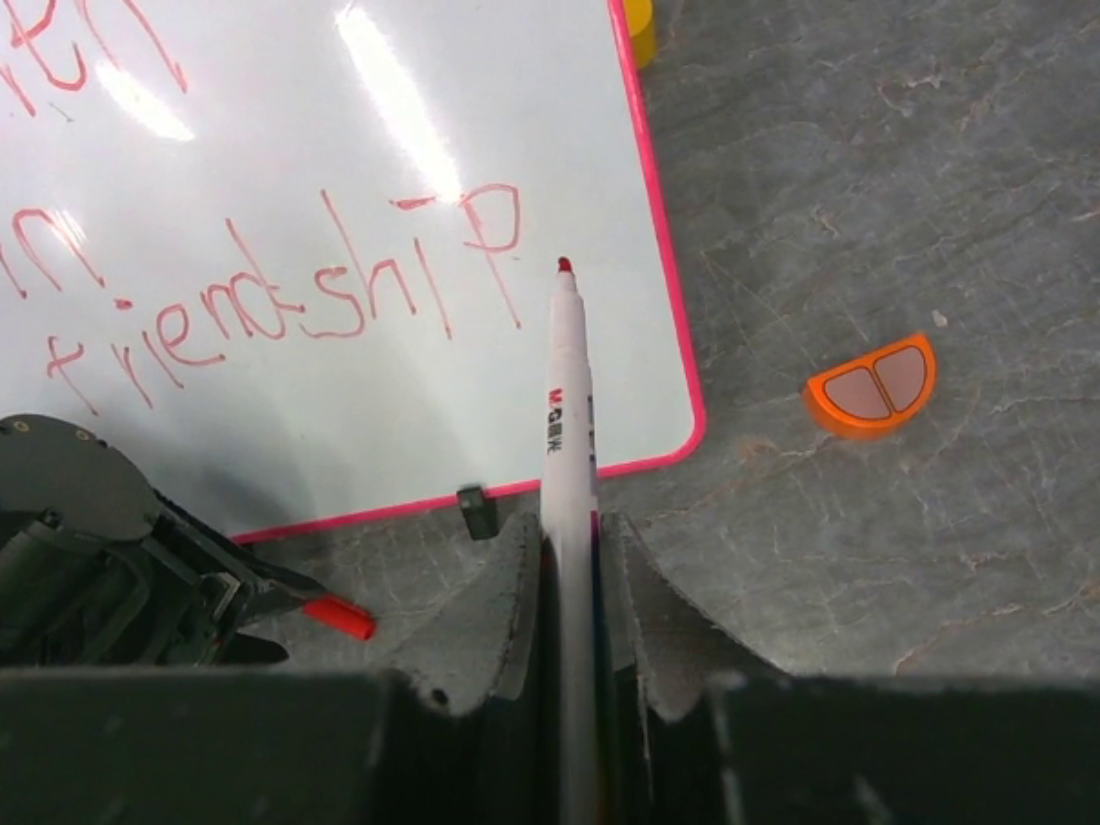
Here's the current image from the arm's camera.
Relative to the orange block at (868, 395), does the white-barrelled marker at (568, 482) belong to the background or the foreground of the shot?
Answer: the foreground
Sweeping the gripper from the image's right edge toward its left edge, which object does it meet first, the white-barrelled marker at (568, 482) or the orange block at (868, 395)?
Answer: the orange block
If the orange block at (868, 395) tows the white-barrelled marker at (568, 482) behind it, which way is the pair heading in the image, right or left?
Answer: right
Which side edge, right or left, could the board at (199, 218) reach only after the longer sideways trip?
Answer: right
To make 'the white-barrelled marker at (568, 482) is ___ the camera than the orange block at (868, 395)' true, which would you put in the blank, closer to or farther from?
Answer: closer to
